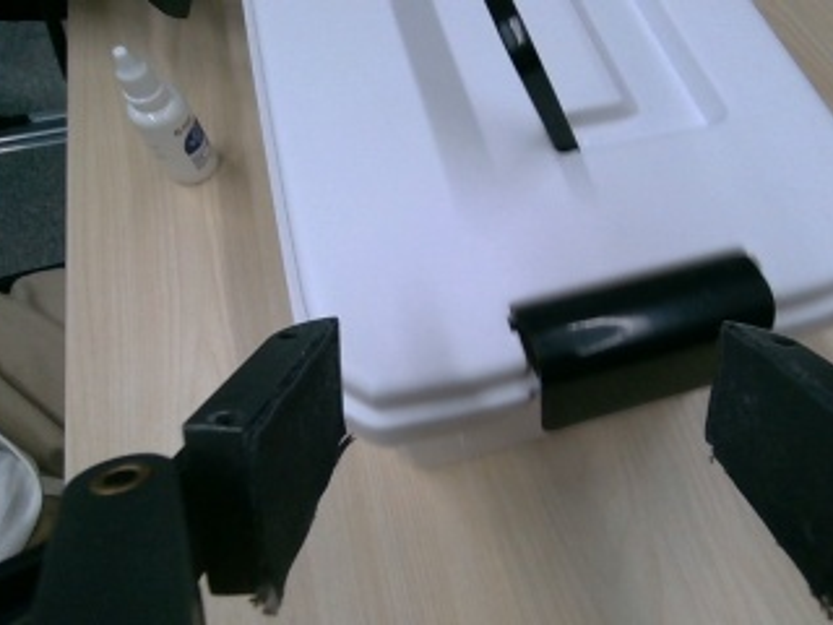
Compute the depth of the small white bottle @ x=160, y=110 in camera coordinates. 28.9 centimetres
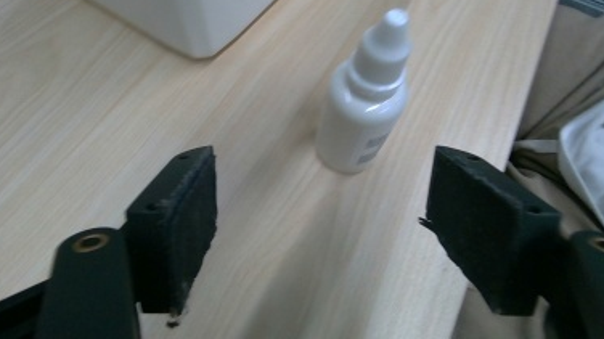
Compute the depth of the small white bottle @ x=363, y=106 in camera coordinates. 12.3 centimetres
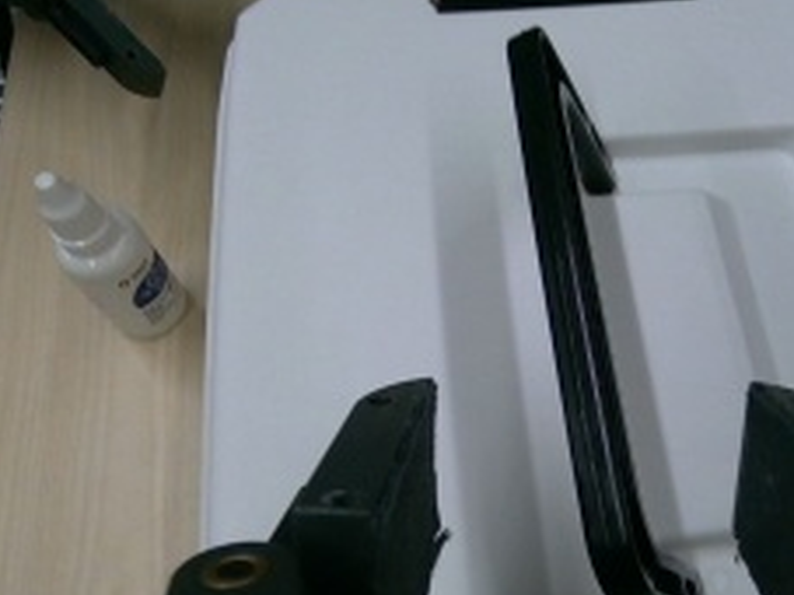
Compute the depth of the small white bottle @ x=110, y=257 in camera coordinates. 26.2 centimetres
